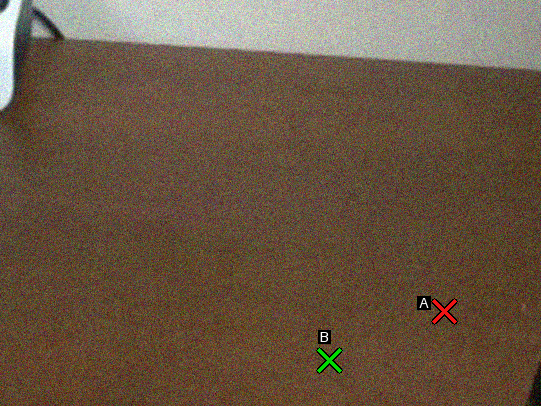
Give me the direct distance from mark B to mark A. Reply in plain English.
73 mm

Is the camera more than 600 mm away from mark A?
No

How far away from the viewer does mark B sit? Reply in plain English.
Close to 340 mm.

